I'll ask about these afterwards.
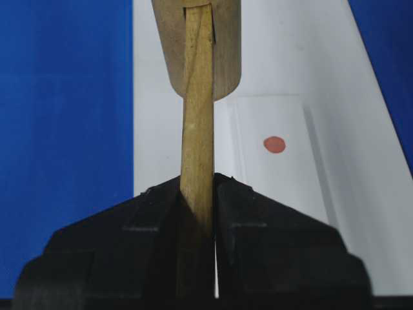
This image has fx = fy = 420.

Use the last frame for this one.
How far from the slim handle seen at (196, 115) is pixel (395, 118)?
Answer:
About 279 mm.
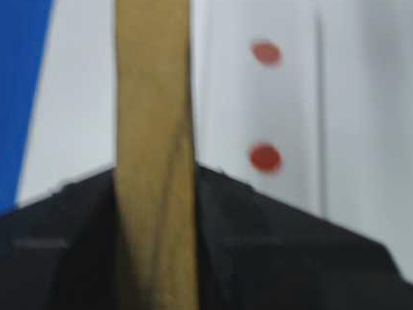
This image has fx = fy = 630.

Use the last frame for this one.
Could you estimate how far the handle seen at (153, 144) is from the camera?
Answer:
About 125 mm.
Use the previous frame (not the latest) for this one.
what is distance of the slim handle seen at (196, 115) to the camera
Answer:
About 132 mm.
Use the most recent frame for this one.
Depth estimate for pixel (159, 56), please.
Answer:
About 127 mm.
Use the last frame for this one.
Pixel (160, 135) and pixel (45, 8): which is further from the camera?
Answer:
Pixel (45, 8).
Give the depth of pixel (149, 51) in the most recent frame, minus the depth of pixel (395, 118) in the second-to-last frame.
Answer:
-229 mm.
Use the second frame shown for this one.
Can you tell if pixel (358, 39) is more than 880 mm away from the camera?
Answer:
No.
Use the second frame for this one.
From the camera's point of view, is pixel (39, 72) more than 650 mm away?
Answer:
No.
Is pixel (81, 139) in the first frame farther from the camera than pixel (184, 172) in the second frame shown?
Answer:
Yes.
